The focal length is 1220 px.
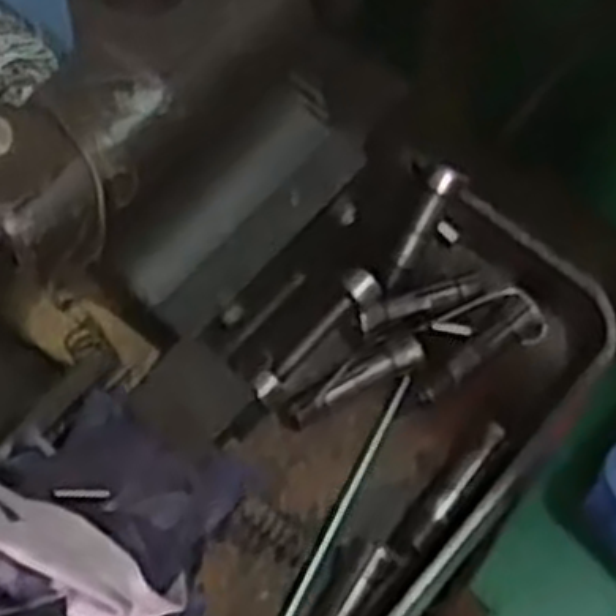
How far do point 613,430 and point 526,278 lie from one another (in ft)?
2.217

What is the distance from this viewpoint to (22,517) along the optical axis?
0.379 m

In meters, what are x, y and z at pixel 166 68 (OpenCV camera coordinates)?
(-0.051, -0.087, 0.441)

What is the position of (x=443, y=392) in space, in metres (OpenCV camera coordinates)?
(0.072, 0.045, 0.650)

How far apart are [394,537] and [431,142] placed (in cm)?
78.5

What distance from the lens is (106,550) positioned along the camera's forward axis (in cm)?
37.3

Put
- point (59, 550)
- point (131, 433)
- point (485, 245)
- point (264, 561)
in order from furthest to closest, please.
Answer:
1. point (485, 245)
2. point (264, 561)
3. point (131, 433)
4. point (59, 550)

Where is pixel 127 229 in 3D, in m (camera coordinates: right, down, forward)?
(-0.076, -0.033, 0.514)

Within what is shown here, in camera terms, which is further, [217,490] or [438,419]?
[438,419]

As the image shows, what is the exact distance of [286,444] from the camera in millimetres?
648

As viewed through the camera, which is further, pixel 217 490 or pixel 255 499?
pixel 255 499

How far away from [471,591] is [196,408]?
0.932m

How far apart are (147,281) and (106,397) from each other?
0.312 feet

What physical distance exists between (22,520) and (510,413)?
0.339m

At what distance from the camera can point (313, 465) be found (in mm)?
644

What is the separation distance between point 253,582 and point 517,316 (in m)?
0.198

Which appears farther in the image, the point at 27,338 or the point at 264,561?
the point at 264,561

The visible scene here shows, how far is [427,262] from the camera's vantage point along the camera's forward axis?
0.694m

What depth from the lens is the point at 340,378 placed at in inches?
25.54

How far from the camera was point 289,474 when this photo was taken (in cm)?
64.5

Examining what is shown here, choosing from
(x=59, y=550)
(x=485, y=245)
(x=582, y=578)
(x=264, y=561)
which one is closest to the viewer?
(x=59, y=550)

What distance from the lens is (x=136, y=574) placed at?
0.368 metres

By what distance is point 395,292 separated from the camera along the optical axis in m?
0.668
